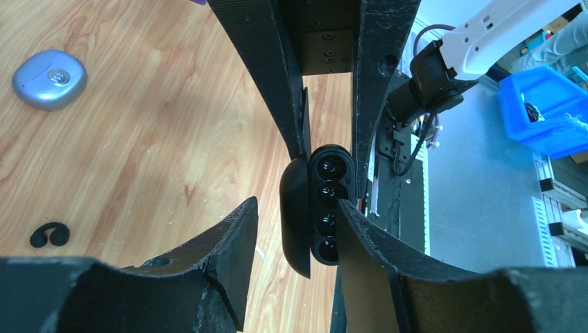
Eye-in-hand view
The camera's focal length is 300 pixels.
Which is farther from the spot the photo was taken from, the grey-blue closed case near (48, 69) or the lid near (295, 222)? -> That would be the grey-blue closed case.
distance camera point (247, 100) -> I'd say 40.7 centimetres.
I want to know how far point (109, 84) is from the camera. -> About 33.0 centimetres.
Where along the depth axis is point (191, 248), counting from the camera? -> Approximately 8.5 centimetres.
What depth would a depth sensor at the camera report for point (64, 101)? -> It's 29.0 centimetres away.
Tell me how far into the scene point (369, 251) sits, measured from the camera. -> The depth is 8.4 centimetres.
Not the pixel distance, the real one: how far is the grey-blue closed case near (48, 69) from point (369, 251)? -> It comes to 34.5 centimetres.
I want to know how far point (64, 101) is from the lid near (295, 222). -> Roughly 28.7 centimetres in a straight line.
